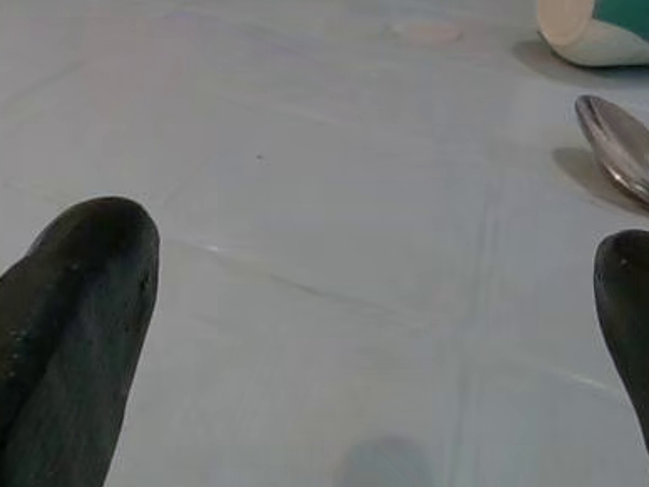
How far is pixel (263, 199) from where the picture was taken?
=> About 255 millimetres.
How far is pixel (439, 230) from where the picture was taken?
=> About 246 millimetres.
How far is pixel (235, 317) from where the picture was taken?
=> About 204 millimetres.
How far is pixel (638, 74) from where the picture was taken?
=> About 391 millimetres.
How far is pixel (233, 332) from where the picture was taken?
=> About 199 millimetres.
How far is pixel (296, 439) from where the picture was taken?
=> About 169 millimetres.
